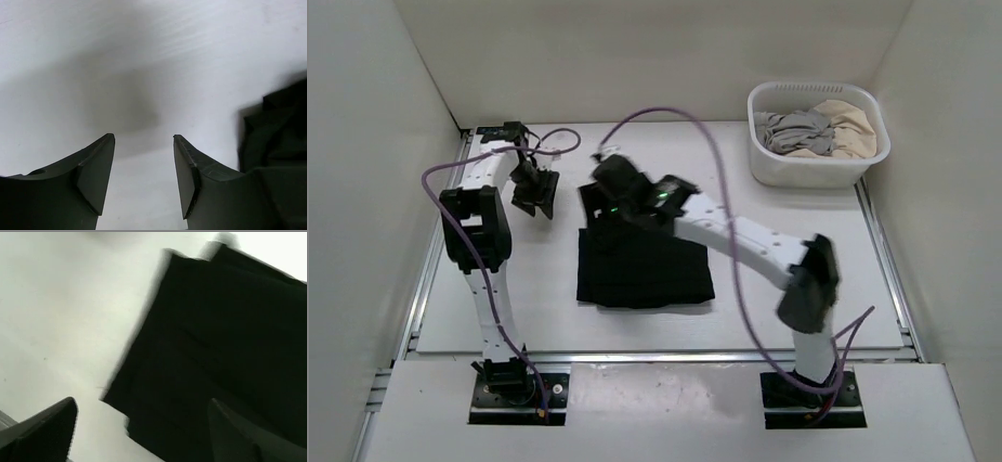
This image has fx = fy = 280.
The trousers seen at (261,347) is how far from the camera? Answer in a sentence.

The camera is separated from the trousers seen at (261,347) by 29.0 centimetres.

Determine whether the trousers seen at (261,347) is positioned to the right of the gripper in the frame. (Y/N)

Y

